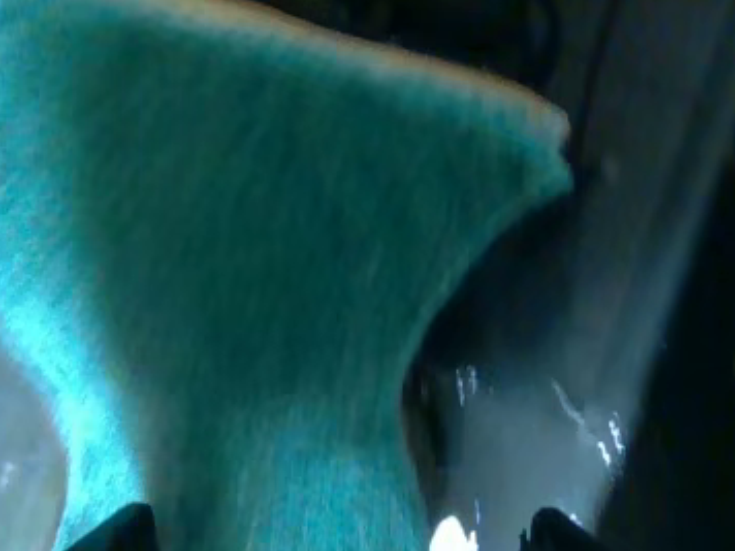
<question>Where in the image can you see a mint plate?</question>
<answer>I can't tell, because I don't see any mint plate.</answer>
<question>Find a teal sponge. Give the pixel, then the depth in cm.</question>
<answer>(234, 285), 7.8 centimetres</answer>
